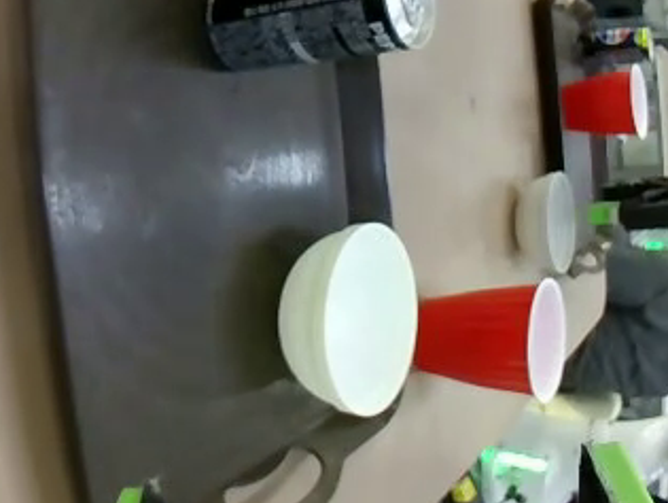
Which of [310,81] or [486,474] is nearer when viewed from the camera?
[310,81]

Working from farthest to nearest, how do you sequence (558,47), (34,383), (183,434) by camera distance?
(558,47) > (183,434) > (34,383)

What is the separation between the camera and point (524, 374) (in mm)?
516

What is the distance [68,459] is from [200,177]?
0.538 ft

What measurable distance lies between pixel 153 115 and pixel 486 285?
0.45m

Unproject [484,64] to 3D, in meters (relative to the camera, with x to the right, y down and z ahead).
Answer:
(0.155, -0.189, 0.760)

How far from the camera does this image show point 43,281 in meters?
0.33

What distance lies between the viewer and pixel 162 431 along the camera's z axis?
1.262ft

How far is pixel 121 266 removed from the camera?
36.5 cm

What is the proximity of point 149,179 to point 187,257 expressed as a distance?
0.153ft

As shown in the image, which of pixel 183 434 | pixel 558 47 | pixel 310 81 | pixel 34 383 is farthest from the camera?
pixel 558 47

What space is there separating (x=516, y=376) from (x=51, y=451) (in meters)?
0.32

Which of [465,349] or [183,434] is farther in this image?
[465,349]

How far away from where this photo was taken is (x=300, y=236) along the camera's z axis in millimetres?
477

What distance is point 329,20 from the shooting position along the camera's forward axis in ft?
1.17

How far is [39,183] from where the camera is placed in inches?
12.40

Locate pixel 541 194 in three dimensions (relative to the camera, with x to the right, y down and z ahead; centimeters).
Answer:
(22.2, -5.9, 80.0)

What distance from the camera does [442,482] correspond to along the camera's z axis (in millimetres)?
632

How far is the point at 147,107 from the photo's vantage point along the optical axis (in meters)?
0.38

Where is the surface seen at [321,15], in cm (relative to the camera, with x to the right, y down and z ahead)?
(-0.6, -11.2, 35.5)

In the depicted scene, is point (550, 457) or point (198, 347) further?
point (550, 457)

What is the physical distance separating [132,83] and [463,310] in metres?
0.29

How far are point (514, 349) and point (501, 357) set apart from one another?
0.47 inches
